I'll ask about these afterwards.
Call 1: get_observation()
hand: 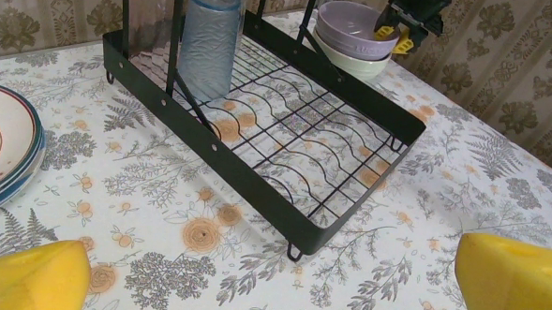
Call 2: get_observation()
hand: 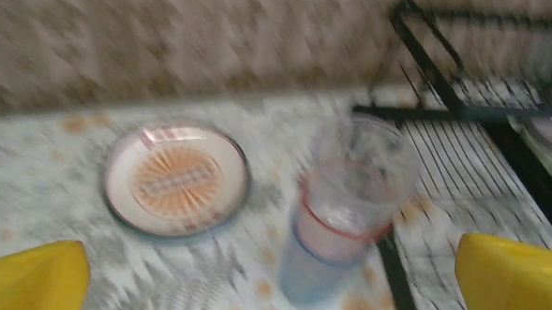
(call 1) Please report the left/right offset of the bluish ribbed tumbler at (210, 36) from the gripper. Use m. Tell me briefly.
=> About 0.071 m left.
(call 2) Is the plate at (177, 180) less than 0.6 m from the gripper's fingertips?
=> yes
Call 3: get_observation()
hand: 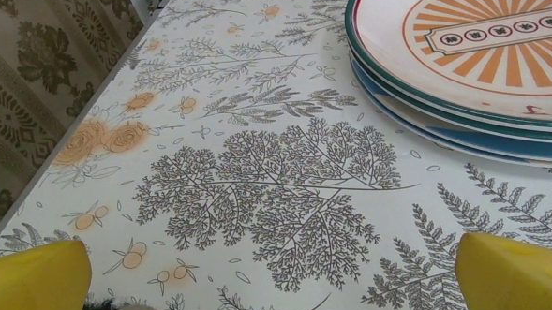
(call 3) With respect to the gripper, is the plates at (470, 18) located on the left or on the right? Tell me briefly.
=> Right.
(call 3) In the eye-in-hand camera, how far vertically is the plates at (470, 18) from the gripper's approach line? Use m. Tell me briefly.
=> I'd say 0.029 m up.
